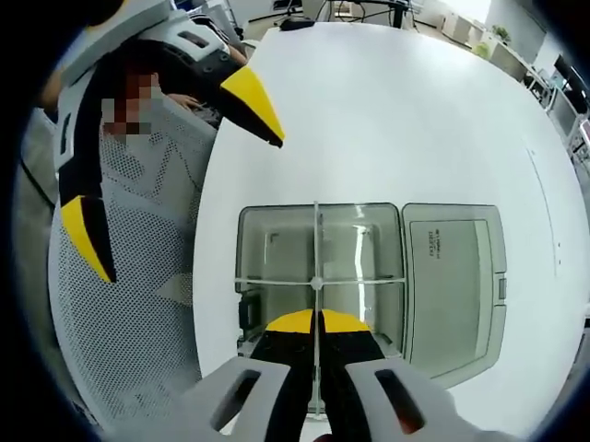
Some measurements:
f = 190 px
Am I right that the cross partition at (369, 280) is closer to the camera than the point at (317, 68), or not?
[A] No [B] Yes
[B] Yes

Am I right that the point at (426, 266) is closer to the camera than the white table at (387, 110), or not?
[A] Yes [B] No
[A] Yes

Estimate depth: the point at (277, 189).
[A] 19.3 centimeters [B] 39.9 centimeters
[A] 19.3 centimeters

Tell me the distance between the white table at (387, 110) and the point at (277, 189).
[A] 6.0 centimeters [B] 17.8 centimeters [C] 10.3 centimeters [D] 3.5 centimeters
[B] 17.8 centimeters

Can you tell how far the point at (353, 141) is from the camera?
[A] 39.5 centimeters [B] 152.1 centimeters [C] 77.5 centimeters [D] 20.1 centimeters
[D] 20.1 centimeters

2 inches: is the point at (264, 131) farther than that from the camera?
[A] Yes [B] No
[A] Yes

